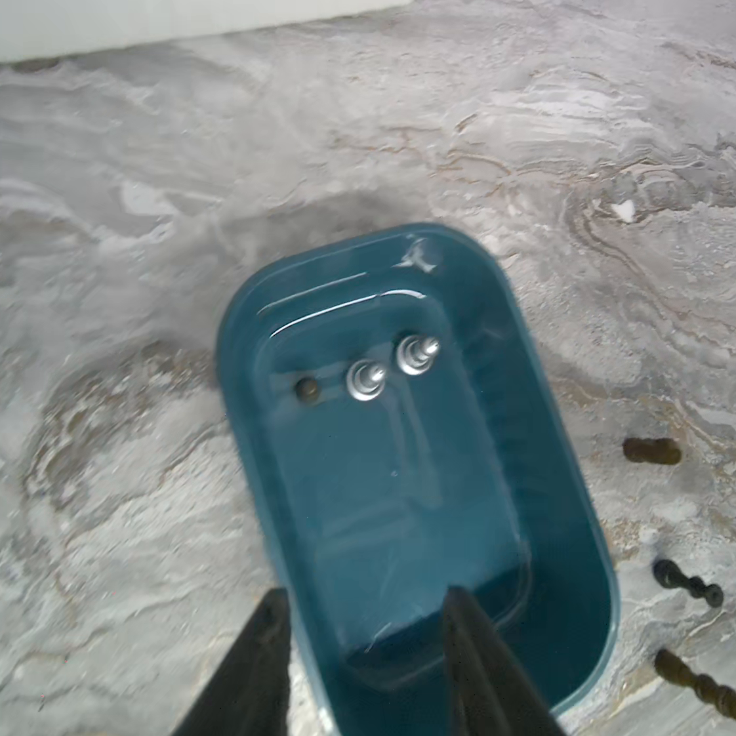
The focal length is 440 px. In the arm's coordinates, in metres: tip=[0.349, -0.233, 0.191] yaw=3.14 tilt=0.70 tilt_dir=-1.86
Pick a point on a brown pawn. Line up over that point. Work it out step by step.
Brown pawn: pixel (718, 695)
Where the gripper would land: (304, 515)
Offset right in the picture ≈ 0.241 m
Offset up in the picture ≈ -0.100 m
Picture right, in the arm's axes = (cos(yaw), sin(yaw)) = (cos(3.14), sin(3.14)) = (-1.000, 0.002)
Picture up, in the arm's axes = (-sin(yaw), cos(yaw)) = (-0.002, -1.000)
Move = offset right · picture right + offset up · picture up = 0.241 · (-1.000, 0.002) + (-0.100) · (-0.002, -1.000) = (-0.241, 0.100) m
Target = tip + move = (0.349, -0.233) + (-0.241, 0.100) = (0.108, -0.133) m
Distance to move = √((-0.241)² + 0.100²) = 0.261 m
Lined up before the move (within 0.02 m)? 0.261 ≥ 0.02, so no
